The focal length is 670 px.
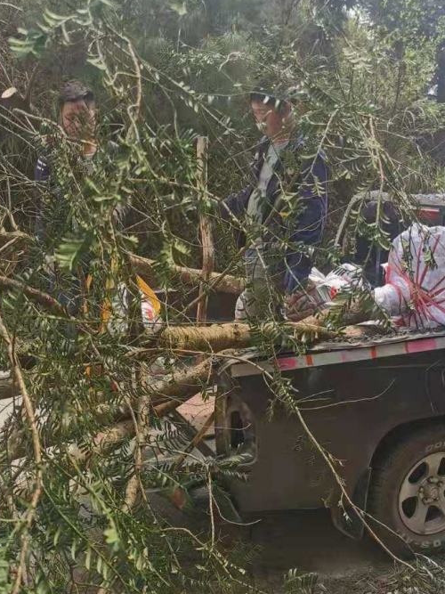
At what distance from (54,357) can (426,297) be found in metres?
2.35

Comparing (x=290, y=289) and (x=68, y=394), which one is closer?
(x=68, y=394)

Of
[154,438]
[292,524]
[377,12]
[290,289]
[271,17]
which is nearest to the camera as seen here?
[154,438]

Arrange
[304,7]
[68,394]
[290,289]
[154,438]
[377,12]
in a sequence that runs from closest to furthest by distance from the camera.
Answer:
[68,394] → [154,438] → [290,289] → [304,7] → [377,12]

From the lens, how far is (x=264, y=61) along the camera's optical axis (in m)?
3.30

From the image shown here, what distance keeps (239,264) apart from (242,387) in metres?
0.69

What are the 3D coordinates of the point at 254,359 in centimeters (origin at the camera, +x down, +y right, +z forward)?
(28, 15, 300)

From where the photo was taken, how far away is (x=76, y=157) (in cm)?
237

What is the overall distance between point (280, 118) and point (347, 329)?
109 centimetres

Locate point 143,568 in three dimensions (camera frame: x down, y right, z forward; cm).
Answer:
(59, -17, 142)

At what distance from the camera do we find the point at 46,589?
1137 millimetres

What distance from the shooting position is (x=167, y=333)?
240 cm

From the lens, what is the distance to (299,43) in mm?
5415

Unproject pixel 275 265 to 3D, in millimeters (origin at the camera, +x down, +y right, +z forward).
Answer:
(-124, 213, 2692)

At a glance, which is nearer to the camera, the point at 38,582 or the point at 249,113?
the point at 38,582

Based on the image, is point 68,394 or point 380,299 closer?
point 68,394

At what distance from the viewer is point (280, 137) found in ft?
9.44

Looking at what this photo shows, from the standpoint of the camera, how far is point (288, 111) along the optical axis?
2.88 m

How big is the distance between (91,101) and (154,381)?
141cm

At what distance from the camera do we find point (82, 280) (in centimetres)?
199

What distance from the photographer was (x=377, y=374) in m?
3.31

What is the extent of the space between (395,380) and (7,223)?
2.01 metres

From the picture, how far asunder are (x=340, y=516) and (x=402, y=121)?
213 centimetres
